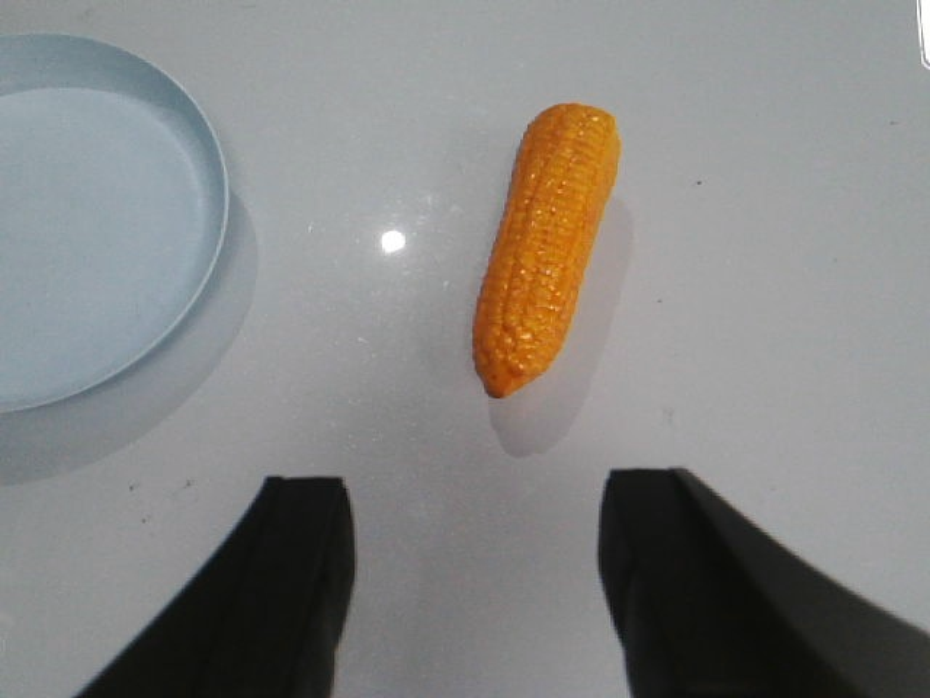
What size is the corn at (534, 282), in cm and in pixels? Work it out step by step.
Actual size ≈ 13.0 cm
Edges: (503, 396), (582, 106)
Size in the image = √((582 − 503)² + (396 − 106)²) = 301 px
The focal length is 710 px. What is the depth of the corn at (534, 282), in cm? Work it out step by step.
Distance from the camera = focal length × actual size / size in the image = 710 × 13.0 / 301 = 30.7 cm
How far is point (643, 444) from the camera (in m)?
0.291
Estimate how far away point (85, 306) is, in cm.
33.6
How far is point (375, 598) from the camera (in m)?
0.275
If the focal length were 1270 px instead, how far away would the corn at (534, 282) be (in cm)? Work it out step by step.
Distance from the camera = focal length × actual size / size in the image = 1270 × 13.0 / 301 = 54.9 cm
